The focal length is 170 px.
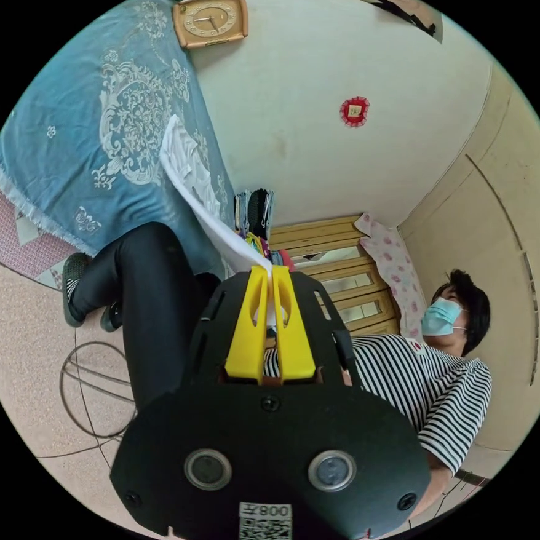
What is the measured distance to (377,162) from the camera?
55.24 inches

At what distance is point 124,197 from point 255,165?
1.370 metres

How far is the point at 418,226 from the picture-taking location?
2231 mm

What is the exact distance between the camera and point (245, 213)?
1.471 m

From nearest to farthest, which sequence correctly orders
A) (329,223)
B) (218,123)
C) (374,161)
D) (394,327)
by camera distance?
(218,123) → (374,161) → (394,327) → (329,223)

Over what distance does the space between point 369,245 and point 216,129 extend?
7.019 ft

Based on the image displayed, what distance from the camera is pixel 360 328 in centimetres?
184.7

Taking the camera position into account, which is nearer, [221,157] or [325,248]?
[221,157]

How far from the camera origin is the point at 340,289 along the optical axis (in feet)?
6.671

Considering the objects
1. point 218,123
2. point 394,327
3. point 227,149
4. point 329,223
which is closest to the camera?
point 218,123

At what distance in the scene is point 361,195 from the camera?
1.923 metres

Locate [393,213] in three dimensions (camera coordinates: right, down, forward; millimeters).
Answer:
(2034, -947, 2342)

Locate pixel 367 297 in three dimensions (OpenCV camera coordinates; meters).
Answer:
(1.219, 0.345, 1.945)

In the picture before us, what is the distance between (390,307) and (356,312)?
0.494 meters

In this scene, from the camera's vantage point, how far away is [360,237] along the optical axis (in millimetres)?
2152

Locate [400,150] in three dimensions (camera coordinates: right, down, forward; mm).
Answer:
(1346, -1240, 1228)

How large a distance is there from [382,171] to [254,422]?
2.277 metres

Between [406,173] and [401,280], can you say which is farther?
[401,280]

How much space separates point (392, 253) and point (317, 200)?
126.6 centimetres

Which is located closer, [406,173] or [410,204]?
[406,173]

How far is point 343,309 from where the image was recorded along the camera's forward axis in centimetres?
194.5

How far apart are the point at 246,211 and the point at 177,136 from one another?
1031 millimetres

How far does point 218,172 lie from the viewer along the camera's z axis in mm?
1061
